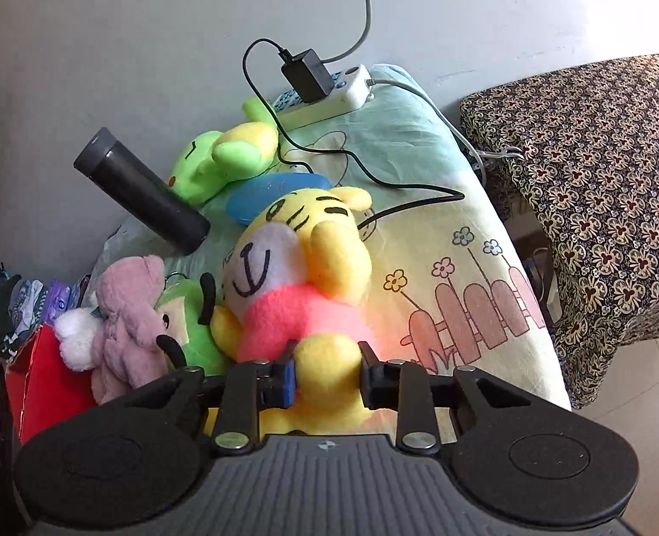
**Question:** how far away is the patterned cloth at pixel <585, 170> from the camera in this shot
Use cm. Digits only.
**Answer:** 32.4

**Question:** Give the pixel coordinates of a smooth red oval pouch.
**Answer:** No smooth red oval pouch in view.

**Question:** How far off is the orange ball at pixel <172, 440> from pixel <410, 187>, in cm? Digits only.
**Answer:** Orange ball not found.

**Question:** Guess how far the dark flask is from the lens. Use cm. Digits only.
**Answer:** 33.5

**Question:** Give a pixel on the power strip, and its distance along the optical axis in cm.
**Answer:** <327, 104>, 39.4 cm

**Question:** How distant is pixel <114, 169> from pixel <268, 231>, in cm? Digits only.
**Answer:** 25.4

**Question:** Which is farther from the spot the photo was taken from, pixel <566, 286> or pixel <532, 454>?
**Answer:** pixel <566, 286>

